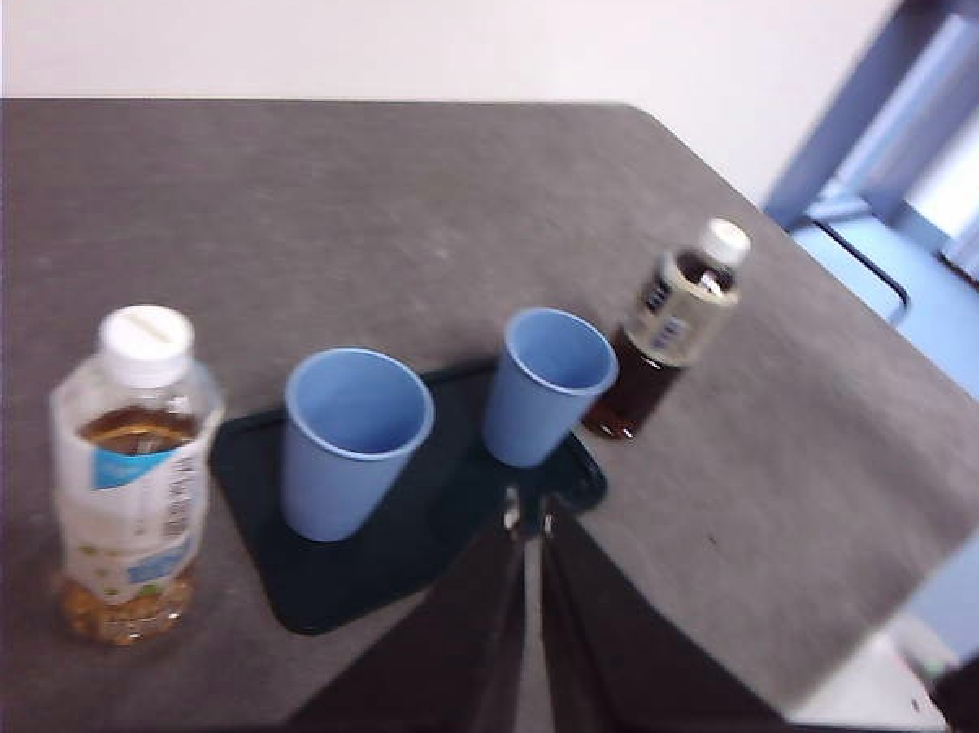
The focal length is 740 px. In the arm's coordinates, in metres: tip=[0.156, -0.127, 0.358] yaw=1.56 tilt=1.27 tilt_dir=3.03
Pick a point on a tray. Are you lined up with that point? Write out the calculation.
Tray: pixel (319, 585)
Where the gripper would land if lowered vertically: below the picture
Offset right in the picture ≈ -0.035 m
Offset up in the picture ≈ 0.187 m
Picture right, in the arm's axes = (cos(yaw), sin(yaw)) = (cos(1.56), sin(1.56)) = (0.011, 1.000)
Picture up, in the arm's axes = (-sin(yaw), cos(yaw)) = (-1.000, 0.011)
Move = offset right × picture right + offset up × picture up = -0.035 × (0.011, 1.000) + 0.187 × (-1.000, 0.011) = (-0.187, -0.033) m
Goal = tip + move = (0.156, -0.127) + (-0.187, -0.033) = (-0.031, -0.160) m
Length of the move = √((-0.187)² + (-0.033)²) = 0.190 m
Lined up (within 0.02 m)? 0.190 ≥ 0.02, so no
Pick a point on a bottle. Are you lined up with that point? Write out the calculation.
Bottle: pixel (135, 415)
Where the gripper would land if lowered vertically: below the picture
Offset right in the picture ≈ -0.119 m
Offset up in the picture ≈ 0.137 m
Picture right, in the arm's axes = (cos(yaw), sin(yaw)) = (cos(1.56), sin(1.56)) = (0.011, 1.000)
Picture up, in the arm's axes = (-sin(yaw), cos(yaw)) = (-1.000, 0.011)
Move = offset right × picture right + offset up × picture up = -0.119 × (0.011, 1.000) + 0.137 × (-1.000, 0.011) = (-0.138, -0.117) m
Goal = tip + move = (0.156, -0.127) + (-0.138, -0.117) = (0.018, -0.244) m
Length of the move = √((-0.138)² + (-0.117)²) = 0.181 m
Lined up (within 0.02 m)? 0.181 ≥ 0.02, so no
